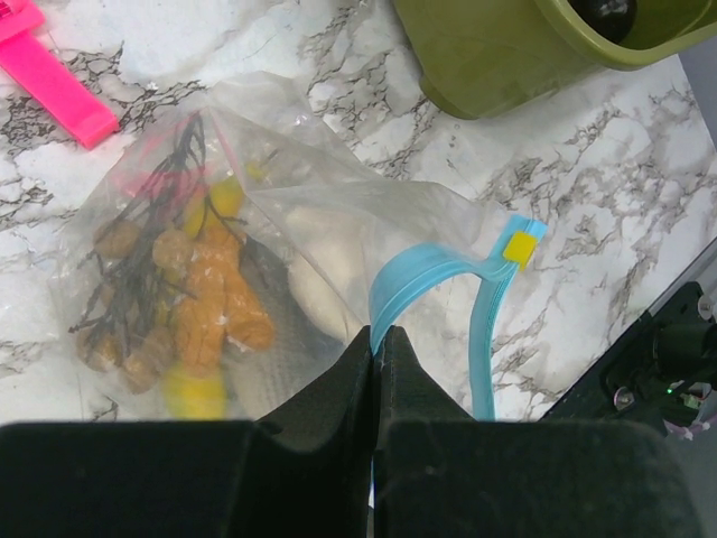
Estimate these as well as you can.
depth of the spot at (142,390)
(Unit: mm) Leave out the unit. 303
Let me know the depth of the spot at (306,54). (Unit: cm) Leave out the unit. 37.8
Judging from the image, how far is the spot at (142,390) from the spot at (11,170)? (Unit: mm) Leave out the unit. 149
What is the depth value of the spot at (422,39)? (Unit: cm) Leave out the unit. 37.7
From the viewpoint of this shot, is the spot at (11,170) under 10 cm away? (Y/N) N
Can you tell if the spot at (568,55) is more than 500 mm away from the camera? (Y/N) N
